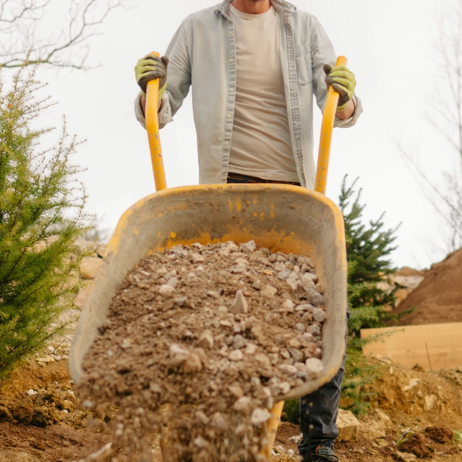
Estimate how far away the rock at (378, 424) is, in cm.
494.5
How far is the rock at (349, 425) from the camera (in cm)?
454.7
